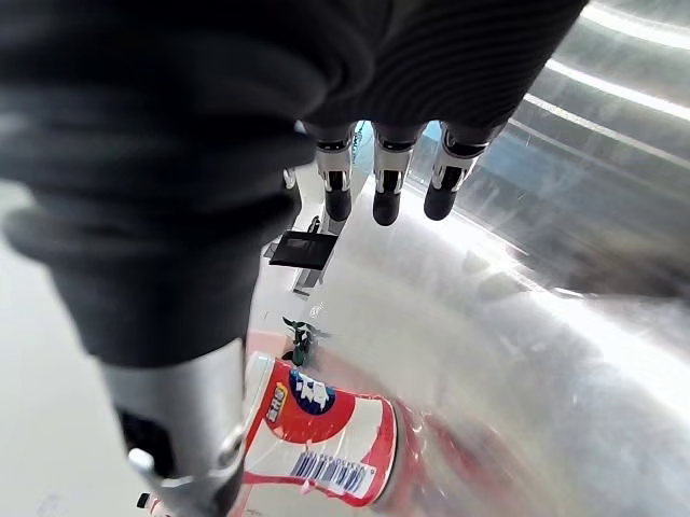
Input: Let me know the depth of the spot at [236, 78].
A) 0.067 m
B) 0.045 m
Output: B
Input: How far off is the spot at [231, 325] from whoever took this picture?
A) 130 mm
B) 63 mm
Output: B
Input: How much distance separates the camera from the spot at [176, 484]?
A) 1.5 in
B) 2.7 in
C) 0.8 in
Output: B
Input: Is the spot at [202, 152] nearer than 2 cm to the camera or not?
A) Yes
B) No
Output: B
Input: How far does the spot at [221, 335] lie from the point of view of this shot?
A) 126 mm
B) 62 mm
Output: B
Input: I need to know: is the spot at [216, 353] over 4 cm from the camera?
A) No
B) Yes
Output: B
